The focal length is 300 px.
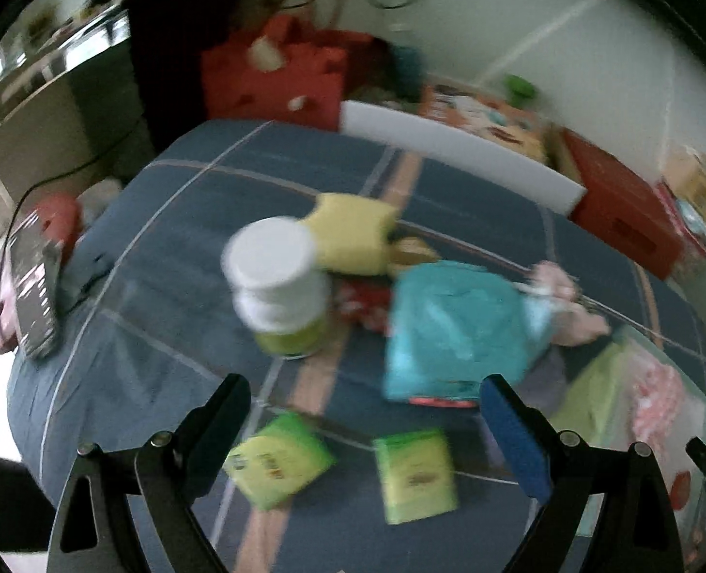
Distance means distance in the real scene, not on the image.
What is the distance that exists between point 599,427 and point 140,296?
462 millimetres

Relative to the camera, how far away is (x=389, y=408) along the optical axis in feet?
0.682

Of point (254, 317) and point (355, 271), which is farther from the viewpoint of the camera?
point (355, 271)

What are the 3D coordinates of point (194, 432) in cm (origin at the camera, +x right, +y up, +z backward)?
(-4.4, -4.0, -6.6)

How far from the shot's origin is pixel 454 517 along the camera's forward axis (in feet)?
0.532

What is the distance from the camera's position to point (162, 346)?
0.217 metres

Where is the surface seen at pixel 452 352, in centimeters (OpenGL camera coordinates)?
(5.4, -3.5, -15.1)

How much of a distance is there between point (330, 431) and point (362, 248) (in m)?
0.140

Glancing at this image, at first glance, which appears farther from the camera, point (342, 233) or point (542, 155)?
point (542, 155)

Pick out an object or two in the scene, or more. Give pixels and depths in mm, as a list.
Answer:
- yellow sponge (352, 238): 233 mm
- white-capped jar (280, 284): 147 mm
- pink cloth (565, 301): 198 mm
- lime green cloth (590, 393): 207 mm

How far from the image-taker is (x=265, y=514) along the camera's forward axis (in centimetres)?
15.8

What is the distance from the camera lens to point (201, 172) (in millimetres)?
340

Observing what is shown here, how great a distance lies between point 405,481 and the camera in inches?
6.50

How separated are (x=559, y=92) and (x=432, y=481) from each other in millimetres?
780

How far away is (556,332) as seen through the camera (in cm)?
17.8

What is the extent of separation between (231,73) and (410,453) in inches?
23.60

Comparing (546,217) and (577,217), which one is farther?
(577,217)

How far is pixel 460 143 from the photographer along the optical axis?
0.389m
